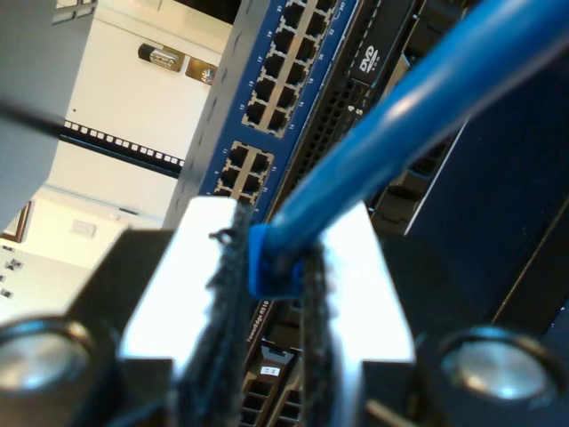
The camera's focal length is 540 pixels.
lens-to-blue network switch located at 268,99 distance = 31.9 centimeters
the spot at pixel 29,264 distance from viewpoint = 351.3 centimeters
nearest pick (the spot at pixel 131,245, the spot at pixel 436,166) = The spot at pixel 131,245
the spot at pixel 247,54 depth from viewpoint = 31.5 centimeters
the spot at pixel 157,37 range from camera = 287.7 centimeters
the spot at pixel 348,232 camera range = 9.3 centimeters
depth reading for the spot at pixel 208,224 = 9.5 centimeters
